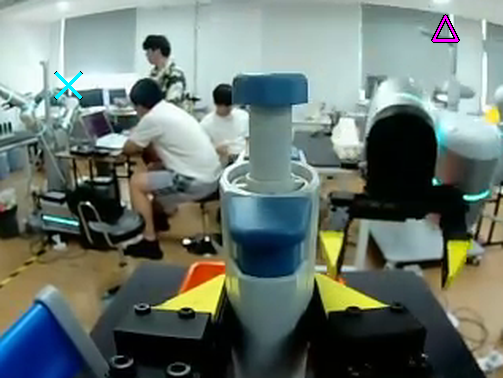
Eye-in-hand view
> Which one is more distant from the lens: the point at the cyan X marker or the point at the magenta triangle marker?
point at the cyan X marker
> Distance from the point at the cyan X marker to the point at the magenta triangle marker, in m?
6.91
